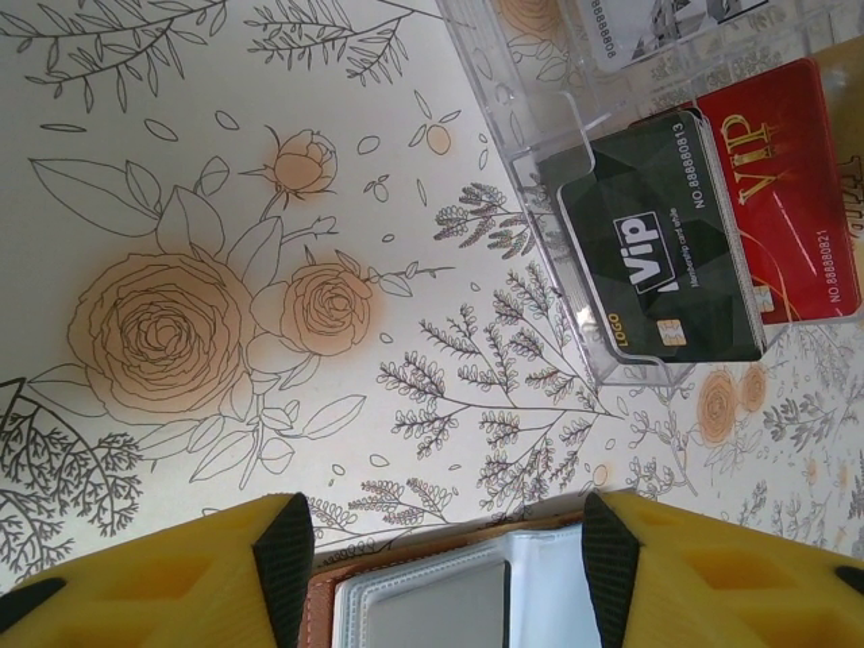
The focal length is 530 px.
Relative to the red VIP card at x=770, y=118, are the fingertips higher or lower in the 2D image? Lower
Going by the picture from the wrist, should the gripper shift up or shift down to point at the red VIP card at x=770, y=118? Up
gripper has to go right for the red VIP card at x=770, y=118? Yes
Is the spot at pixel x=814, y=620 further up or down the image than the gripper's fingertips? Down
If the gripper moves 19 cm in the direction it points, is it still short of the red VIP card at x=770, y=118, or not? No
